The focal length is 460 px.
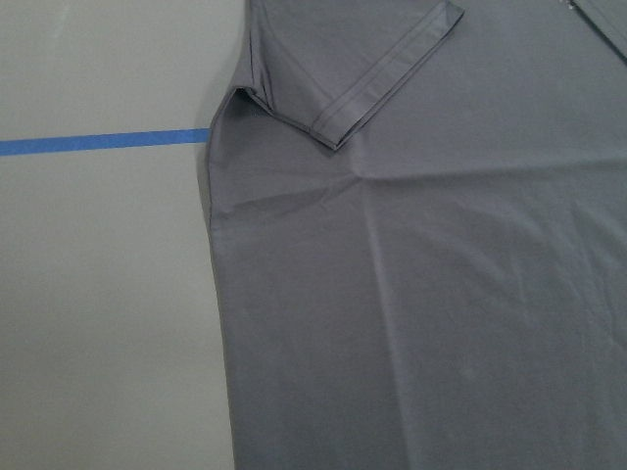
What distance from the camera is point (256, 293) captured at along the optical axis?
291 mm

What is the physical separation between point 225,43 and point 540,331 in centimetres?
30.4

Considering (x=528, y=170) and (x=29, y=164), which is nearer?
(x=29, y=164)

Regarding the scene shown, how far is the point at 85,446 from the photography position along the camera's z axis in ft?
0.83

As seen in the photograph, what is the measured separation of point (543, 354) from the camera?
1.036 ft

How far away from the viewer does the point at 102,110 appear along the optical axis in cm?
30.3

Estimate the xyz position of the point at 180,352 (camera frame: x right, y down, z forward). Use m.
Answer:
(-0.080, 0.070, 0.275)

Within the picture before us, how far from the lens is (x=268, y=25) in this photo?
1.115 ft

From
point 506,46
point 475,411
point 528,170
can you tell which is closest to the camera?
point 475,411

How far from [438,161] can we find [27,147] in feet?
0.91

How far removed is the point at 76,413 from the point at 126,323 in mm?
55

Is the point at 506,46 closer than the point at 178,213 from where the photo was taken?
No

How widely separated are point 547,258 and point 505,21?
0.668ft

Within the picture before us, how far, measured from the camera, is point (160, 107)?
1.018 ft

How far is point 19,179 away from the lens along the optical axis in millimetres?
283

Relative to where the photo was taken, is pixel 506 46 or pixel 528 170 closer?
pixel 528 170

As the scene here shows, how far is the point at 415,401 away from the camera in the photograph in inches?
11.52

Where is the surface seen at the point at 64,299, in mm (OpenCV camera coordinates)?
(-149, 37, 271)

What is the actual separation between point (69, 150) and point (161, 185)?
62 mm

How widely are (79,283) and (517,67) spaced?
1.196 ft

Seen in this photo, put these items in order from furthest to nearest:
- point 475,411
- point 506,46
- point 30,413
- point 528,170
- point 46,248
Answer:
point 506,46, point 528,170, point 475,411, point 46,248, point 30,413

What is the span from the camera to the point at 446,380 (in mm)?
299

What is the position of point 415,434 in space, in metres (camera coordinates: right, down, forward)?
(0.064, 0.124, 0.288)
